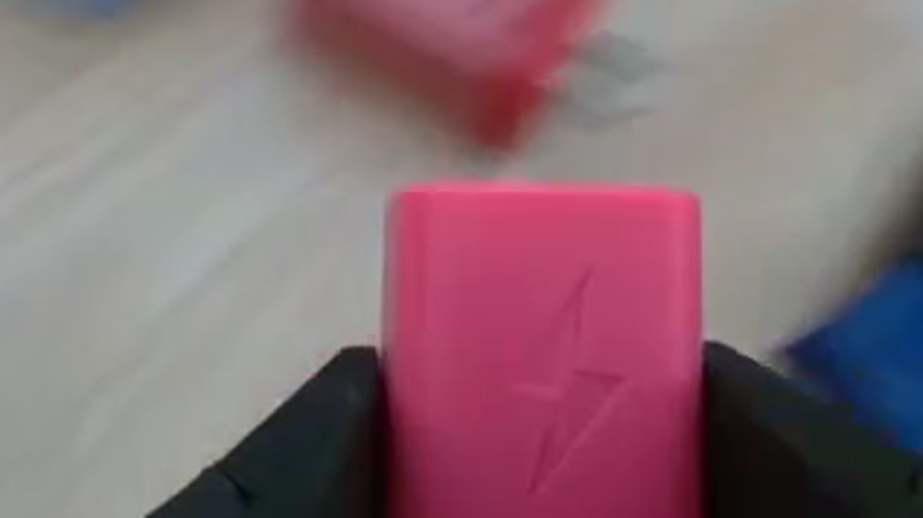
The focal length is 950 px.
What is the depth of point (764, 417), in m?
0.083
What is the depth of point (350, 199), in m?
0.187
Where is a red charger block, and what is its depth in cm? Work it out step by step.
Location: (543, 379)
Edge pixels: (386, 384), (700, 380)
Size in the image = √((700 - 386)² + (384 - 380)²) = 314 px
Physical size ≈ 3.0 cm
Distance from the camera = focal length · physical size / size in the image = 950 · 3.0 / 314 = 9.1 cm
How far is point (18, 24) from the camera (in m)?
0.186
